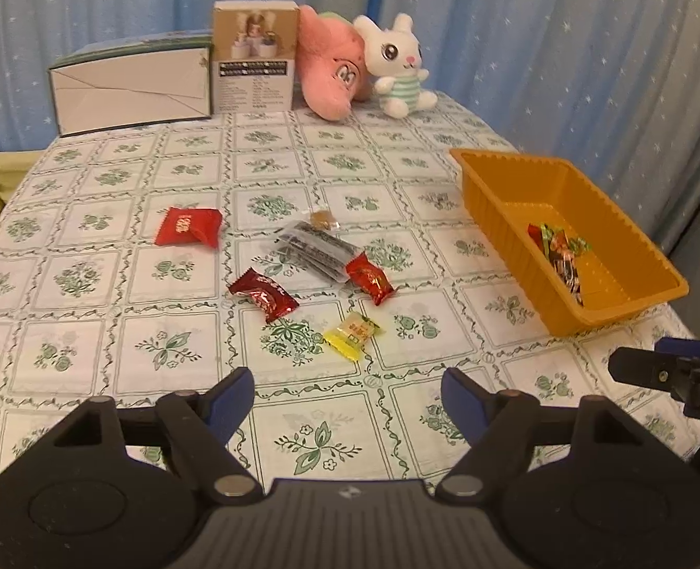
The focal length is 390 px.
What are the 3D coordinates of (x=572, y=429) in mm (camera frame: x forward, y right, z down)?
(79, 54, 35)

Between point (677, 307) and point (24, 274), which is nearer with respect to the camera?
point (24, 274)

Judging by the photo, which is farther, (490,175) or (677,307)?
(677,307)

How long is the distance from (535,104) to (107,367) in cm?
105.1

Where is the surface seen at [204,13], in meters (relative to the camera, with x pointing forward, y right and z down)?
(0.706, -0.340, -0.632)

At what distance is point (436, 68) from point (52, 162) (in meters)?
0.798

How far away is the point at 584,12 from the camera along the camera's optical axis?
648mm

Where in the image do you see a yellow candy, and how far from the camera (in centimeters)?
(352, 334), 29.4 centimeters

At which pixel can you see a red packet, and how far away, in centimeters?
[188, 227], 33.8 centimeters

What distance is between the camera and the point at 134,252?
336mm

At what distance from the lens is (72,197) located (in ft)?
1.232

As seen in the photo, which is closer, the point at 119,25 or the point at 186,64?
the point at 186,64

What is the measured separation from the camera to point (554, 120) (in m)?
0.874

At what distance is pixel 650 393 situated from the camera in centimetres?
29.3

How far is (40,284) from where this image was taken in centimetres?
28.7

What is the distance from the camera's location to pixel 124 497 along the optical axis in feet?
0.168

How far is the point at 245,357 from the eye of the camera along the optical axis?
0.280 m

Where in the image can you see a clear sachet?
(315, 255)

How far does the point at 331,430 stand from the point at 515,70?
95.1 centimetres

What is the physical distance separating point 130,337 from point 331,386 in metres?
0.163
